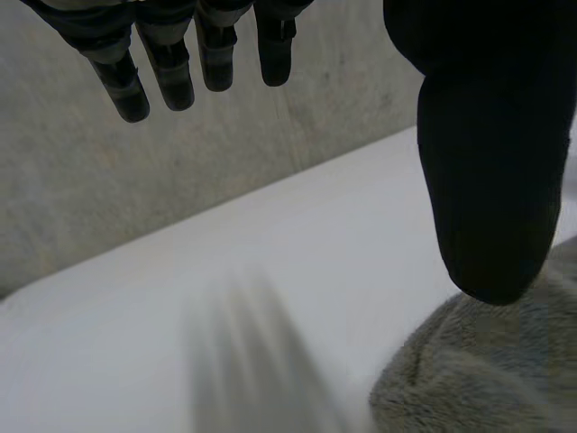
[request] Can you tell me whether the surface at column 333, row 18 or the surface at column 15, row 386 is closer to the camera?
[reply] The surface at column 15, row 386.
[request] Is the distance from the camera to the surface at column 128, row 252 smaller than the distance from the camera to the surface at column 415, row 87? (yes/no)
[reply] Yes.
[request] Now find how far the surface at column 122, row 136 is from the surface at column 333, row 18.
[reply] 41.2 cm.
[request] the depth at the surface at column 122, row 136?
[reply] 57.1 cm.
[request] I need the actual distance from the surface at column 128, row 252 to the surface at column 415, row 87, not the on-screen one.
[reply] 62.6 cm.
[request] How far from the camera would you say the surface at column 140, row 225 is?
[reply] 62.7 cm.
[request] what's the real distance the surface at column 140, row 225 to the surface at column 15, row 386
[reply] 31.2 cm.
